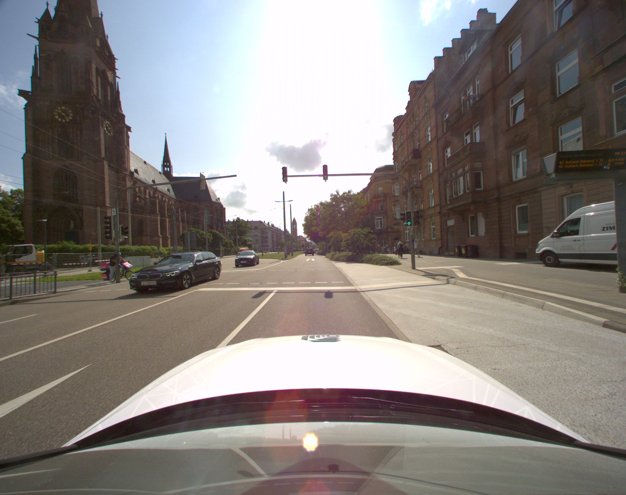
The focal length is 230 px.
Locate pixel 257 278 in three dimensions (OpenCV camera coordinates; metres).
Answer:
(-3.02, 1.61, 11.83)

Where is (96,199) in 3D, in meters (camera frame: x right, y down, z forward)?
(-44.49, -9.28, 47.18)

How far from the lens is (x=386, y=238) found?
50.3 m

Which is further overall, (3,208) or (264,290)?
(3,208)

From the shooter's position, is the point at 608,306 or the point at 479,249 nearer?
the point at 608,306

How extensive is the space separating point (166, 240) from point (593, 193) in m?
75.3

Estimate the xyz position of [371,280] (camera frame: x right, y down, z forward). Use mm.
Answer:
(2344, 1432, 10071)

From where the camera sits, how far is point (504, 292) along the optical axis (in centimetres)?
571

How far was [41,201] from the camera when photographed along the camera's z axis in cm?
4531

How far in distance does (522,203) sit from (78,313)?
21.7 metres

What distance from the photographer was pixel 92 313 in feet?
19.7

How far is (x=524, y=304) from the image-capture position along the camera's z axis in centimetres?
504

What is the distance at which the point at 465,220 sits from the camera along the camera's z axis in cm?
2031

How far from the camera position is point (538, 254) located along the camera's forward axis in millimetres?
11214

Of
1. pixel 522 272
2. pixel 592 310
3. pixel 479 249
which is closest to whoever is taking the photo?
pixel 592 310

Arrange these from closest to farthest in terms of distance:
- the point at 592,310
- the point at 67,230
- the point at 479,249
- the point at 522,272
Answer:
the point at 592,310 < the point at 522,272 < the point at 479,249 < the point at 67,230

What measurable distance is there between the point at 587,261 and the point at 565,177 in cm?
647

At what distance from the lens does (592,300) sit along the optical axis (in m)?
4.75

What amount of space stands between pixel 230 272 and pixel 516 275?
1557 cm

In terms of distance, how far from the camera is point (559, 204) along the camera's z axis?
1267cm

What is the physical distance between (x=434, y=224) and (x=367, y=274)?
1907cm

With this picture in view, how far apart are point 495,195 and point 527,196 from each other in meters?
2.25

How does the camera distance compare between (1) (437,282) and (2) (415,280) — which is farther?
(2) (415,280)
